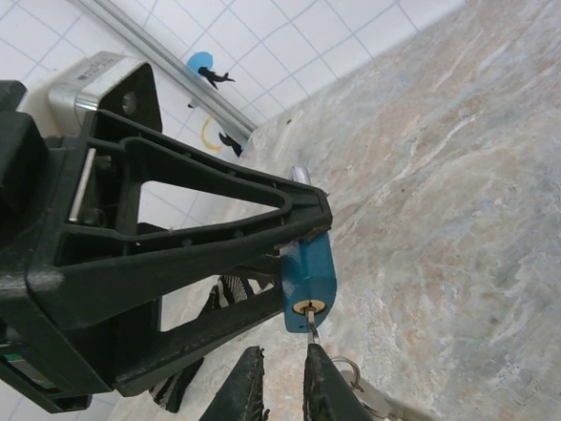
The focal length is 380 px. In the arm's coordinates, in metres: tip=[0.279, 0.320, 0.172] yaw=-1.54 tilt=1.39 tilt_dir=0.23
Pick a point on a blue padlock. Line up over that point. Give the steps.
Blue padlock: at (308, 272)
Spot straight below the gripper: below the picture
Offset right in the picture ~ 0.011 m
Offset up in the picture ~ 0.025 m
Picture right, in the arm's axes = (cos(yaw), sin(yaw)) = (cos(-1.54), sin(-1.54)) = (0.031, -1.000)
Picture up, in the arm's axes = (-sin(yaw), cos(yaw)) = (1.000, 0.031)
Move = offset right * picture right + offset up * picture up = 0.011 * (0.031, -1.000) + 0.025 * (1.000, 0.031) = (0.025, -0.010) m
Target = tip + move = (0.279, 0.320) + (0.025, -0.010) = (0.304, 0.310) m
Distance to move = sqrt(0.025**2 + (-0.010)**2) = 0.027 m
Lined up before the move (within 0.02 m)? 0.027 >= 0.02, so no
